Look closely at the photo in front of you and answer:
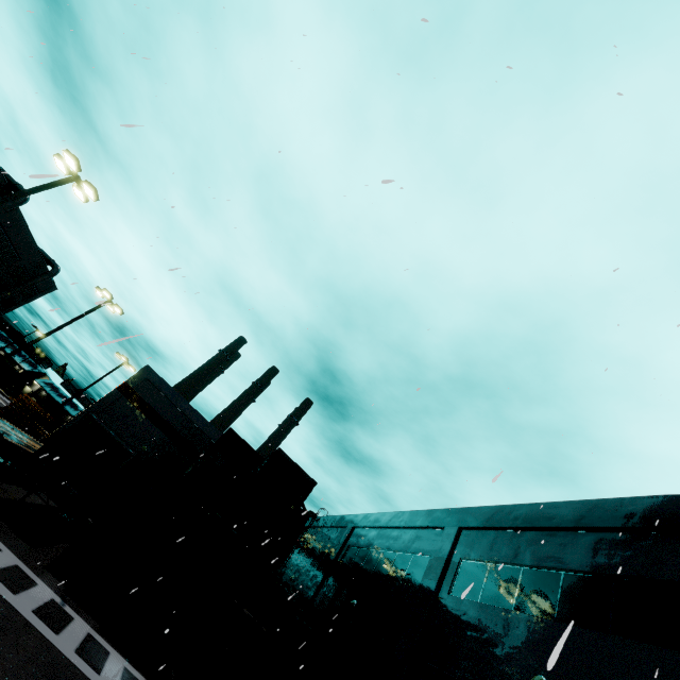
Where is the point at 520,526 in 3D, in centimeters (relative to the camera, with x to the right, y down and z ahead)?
(670, 693, 1264)

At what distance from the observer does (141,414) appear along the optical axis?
104 ft

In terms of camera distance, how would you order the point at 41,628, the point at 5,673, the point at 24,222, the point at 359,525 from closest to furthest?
the point at 5,673
the point at 41,628
the point at 359,525
the point at 24,222

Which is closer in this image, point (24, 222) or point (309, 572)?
point (309, 572)

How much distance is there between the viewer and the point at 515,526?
12797mm

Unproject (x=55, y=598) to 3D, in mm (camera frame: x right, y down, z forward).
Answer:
(-8203, 7467, 9812)

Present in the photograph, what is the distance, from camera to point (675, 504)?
9141 millimetres

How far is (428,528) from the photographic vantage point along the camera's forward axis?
17250 millimetres

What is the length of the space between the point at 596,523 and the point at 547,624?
325cm

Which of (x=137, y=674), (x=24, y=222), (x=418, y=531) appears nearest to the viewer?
(x=137, y=674)

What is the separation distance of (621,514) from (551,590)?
10.2ft

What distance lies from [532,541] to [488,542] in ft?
6.71

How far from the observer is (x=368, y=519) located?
23.1 m

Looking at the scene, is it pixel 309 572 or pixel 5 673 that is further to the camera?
pixel 309 572

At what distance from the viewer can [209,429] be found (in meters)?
33.3

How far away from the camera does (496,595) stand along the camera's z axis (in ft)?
38.4

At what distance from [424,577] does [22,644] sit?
13668 millimetres

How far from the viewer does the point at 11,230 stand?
136 ft

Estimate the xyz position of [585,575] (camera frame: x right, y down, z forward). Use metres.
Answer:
(7.17, 6.86, 9.91)

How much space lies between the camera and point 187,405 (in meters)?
33.5

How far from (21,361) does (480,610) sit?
320 ft

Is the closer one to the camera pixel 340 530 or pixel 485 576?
pixel 485 576

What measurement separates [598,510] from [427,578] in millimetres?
7510
